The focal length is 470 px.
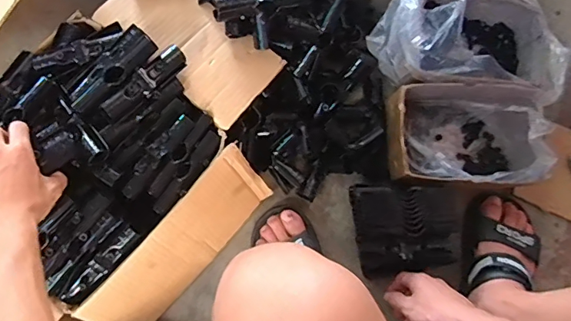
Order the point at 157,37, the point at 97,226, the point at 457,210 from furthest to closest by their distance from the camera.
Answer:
the point at 457,210 > the point at 157,37 > the point at 97,226

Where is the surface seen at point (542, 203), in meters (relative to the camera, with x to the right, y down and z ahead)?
(0.403, 0.066, 0.813)

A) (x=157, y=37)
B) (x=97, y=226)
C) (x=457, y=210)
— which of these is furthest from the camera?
(x=457, y=210)

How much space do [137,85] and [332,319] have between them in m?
0.406

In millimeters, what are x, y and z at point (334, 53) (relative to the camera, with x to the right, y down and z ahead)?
(78, -178, 777)

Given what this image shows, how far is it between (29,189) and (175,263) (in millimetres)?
243

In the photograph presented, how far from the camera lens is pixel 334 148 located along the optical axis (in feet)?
2.469

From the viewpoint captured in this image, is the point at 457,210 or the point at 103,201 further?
the point at 457,210

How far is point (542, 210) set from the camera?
2.665ft

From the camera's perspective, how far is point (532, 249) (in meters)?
0.745

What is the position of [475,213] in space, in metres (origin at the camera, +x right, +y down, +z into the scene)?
(0.284, 0.079, 0.765)

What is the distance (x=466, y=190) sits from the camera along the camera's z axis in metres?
0.726

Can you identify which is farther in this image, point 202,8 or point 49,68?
point 202,8

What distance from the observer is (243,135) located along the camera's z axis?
0.668m

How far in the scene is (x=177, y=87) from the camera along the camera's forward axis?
627 mm

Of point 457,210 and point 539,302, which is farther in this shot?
point 457,210

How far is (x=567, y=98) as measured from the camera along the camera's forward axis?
2.790 ft

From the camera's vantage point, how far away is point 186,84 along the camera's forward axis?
64.1cm

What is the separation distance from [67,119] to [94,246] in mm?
168

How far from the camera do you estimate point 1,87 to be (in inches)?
23.40

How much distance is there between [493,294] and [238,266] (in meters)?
0.476

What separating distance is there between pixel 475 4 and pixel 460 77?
0.485 feet

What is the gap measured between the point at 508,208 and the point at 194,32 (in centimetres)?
54.8
